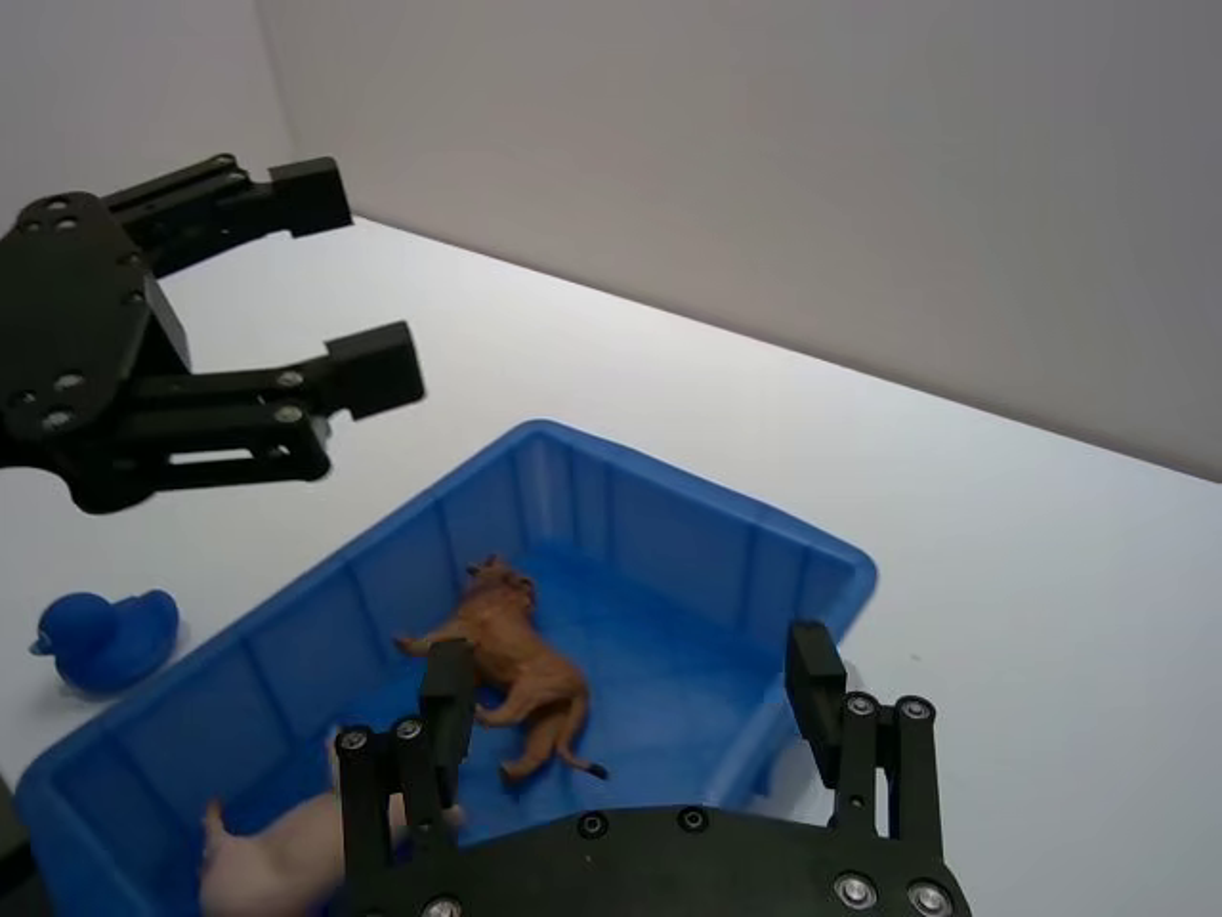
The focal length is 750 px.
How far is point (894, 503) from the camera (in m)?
0.419
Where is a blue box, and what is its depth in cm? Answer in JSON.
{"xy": [673, 581], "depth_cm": 35.4}
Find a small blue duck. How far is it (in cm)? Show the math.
Location: (107, 644)
Endpoints: (104, 598), (106, 691)
Size in the image = sqrt((106 - 104)**2 + (691 - 598)**2) = 93 px
Actual size ~ 4.1 cm
Distance from the camera = focal length * actual size / size in the image = 750 * 4.1 / 93 = 33.1 cm
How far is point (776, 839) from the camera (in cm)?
10.8
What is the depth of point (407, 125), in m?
0.693
